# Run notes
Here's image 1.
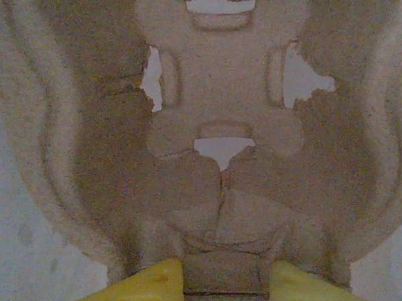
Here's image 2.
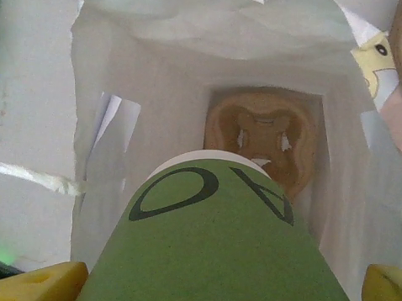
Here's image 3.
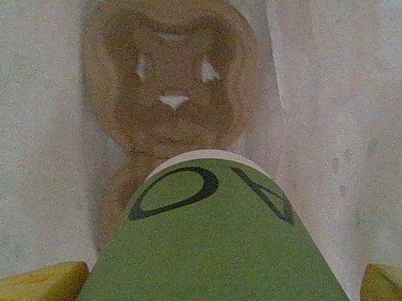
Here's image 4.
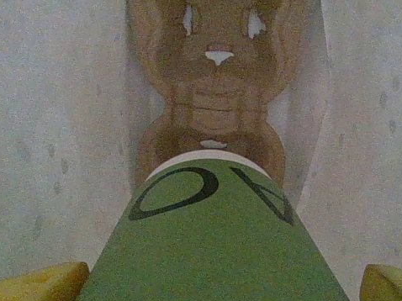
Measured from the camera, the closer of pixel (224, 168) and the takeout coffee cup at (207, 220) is the takeout coffee cup at (207, 220).
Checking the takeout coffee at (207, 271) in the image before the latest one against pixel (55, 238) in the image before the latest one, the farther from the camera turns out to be pixel (55, 238) in the image before the latest one.
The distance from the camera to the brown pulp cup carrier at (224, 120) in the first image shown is 116 mm.
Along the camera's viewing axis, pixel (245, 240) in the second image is 73 mm out.
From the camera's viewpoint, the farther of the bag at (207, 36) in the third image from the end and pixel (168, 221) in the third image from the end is the bag at (207, 36) in the third image from the end.
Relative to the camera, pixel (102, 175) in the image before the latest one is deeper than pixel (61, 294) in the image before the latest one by 198 mm.
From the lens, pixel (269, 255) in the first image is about 97 mm away.
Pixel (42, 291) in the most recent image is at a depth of 75 mm.
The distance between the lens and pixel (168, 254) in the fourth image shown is 71 mm.
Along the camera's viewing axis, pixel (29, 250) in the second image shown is 445 mm out.
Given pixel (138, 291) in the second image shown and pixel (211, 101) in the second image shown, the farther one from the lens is pixel (211, 101) in the second image shown.
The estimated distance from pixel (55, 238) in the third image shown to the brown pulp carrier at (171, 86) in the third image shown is 165 mm.
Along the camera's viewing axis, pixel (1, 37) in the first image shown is 78 mm out.
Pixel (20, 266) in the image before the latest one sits 294 mm from the camera.
